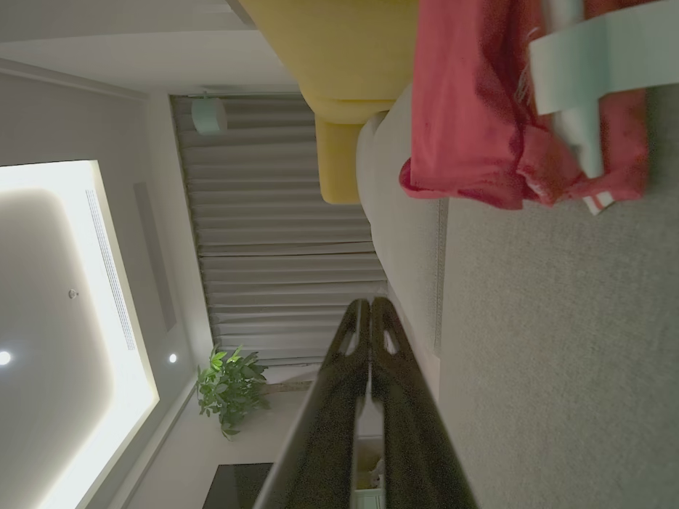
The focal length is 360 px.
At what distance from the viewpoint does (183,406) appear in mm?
3731

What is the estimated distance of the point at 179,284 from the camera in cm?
401.3

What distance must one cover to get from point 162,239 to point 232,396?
69.69 inches

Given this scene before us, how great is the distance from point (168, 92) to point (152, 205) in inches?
41.95

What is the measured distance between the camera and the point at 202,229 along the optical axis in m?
3.909

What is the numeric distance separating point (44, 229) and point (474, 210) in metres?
3.011

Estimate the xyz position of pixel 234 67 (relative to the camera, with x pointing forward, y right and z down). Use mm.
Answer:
(2415, -664, -1196)

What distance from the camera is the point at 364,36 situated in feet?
2.085

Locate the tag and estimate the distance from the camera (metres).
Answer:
(629, 56), 0.112 metres

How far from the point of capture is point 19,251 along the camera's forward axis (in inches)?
90.31

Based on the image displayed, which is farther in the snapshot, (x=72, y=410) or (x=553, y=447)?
(x=72, y=410)

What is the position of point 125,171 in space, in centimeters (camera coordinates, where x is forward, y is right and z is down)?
(330.6, -186.3, -72.0)

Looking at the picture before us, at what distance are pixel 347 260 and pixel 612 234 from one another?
380.6 cm

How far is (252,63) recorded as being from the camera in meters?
2.329

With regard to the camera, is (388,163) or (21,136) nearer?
(388,163)

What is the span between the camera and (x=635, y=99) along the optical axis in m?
0.116

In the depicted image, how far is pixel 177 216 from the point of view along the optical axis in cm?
381.1

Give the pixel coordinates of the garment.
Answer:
[476, 120]

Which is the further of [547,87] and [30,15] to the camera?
[30,15]
